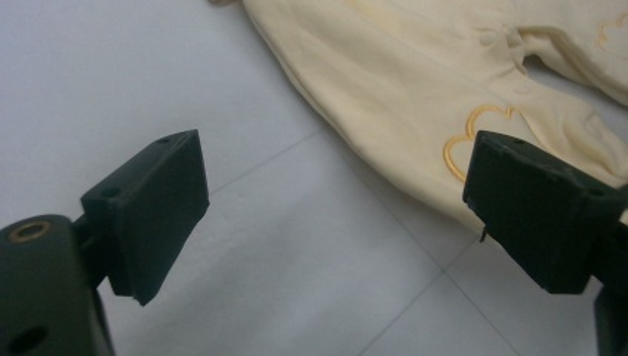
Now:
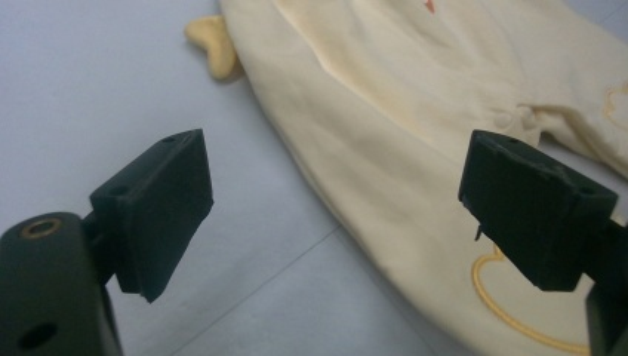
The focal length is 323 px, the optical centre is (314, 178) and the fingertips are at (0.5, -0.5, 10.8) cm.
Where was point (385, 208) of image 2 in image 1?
[363, 98]
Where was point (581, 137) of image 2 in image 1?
[569, 59]
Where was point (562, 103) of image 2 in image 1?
[550, 24]
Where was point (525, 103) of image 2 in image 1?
[511, 23]
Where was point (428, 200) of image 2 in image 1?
[405, 92]
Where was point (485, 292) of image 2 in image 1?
[453, 165]
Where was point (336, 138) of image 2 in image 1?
[320, 40]
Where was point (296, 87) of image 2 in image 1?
out of view
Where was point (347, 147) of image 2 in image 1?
[329, 48]
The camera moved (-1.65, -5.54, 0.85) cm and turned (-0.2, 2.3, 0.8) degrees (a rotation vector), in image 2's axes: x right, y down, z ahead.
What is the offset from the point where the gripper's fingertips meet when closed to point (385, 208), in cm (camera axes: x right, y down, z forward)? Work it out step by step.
Same point in image 1: (363, 98)
Lens distortion: small
Corrected for the turn = (363, 98) rotated by (0.2, -2.3, -0.8) degrees = (349, 97)
Parallax in y = 97 - 208 = -111 px
Pixels from centre = 97 - 178 = -81 px
Depth = (focal length * move down - pixels from centre * move ahead) / parallax = (323 * (-5.54) - (-81) * 0.85) / (-111) = (-1789.42 - (-68.85)) / (-111) = -1720.57 / (-111) = 15.5 cm
Right of the camera = (x - centre x) * depth / focal length = (385 - 314) * 15.5 / 323 = 3.4 cm
Down from the camera = (y - centre y) * depth / focal length = (208 - 178) * 15.5 / 323 = 1.4 cm
From the fingertips = (right, down, depth) - fingertips = (3.4, 1.4, 15.5) - (0.5, -0.5, 10.8) = (2.9, 1.9, 4.7) cm
Between the fingers? no
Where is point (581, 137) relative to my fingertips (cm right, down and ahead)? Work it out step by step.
Same point in image 1: (569, 59)
Lens distortion: small
Corrected for the turn = (569, 59) rotated by (0.2, -2.3, -0.8) degrees = (547, 58)
Parallax in y = 58 - 137 = -79 px
Pixels from centre = 58 - 178 = -120 px
Depth = (focal length * move down - pixels from centre * move ahead) / parallax = (323 * (-5.54) - (-120) * 0.85) / (-79) = (-1789.42 - (-102)) / (-79) = -1687.42 / (-79) = 21.4 cm
Right of the camera: about 17.9 cm
Down from the camera: about -2.8 cm
From the fingertips = (right, down, depth) - fingertips = (17.9, -2.8, 21.4) - (0.5, -0.5, 10.8) = (17.4, -2.3, 10.6) cm
Between the fingers? no
